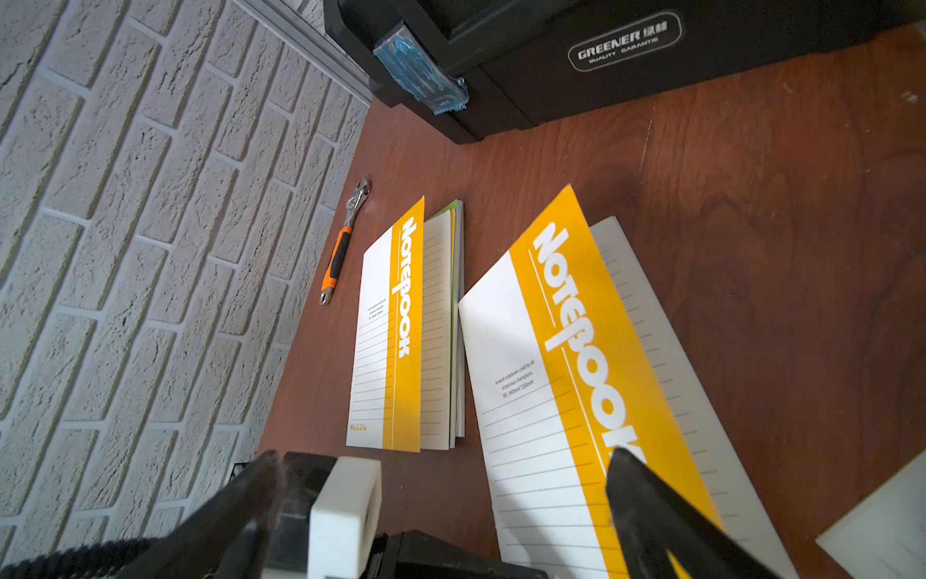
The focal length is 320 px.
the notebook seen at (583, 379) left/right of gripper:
right
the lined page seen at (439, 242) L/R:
left
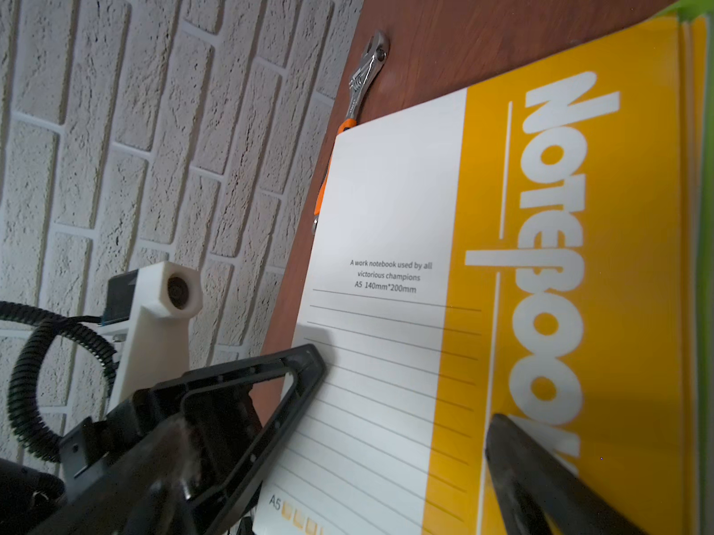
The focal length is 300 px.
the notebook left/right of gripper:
right
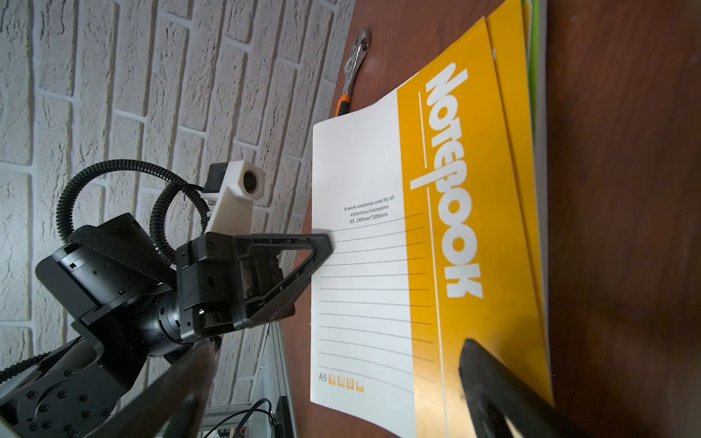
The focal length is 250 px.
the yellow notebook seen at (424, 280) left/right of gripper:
right
